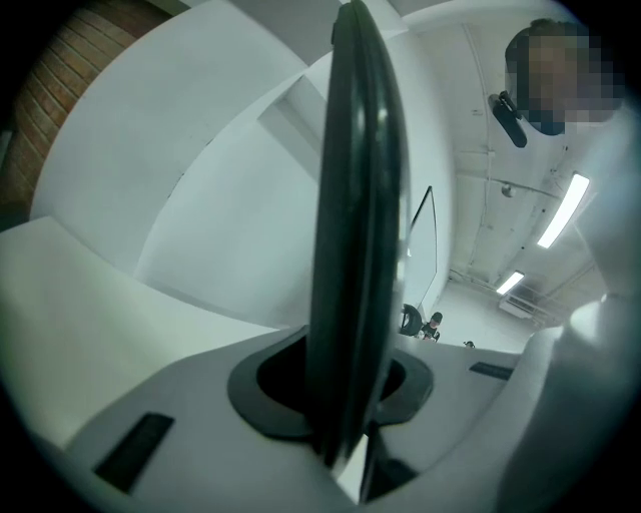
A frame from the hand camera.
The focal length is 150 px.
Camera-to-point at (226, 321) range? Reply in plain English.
I'd estimate 14.3 in.
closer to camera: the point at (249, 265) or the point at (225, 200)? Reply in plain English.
The point at (225, 200) is closer to the camera.
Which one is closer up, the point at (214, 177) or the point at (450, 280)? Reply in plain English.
It's the point at (214, 177).
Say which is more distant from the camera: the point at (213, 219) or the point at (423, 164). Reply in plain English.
The point at (423, 164), I'd say.
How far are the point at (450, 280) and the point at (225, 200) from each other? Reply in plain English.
Straight line: 228.0 in.
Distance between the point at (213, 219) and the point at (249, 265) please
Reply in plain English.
approx 8.6 in
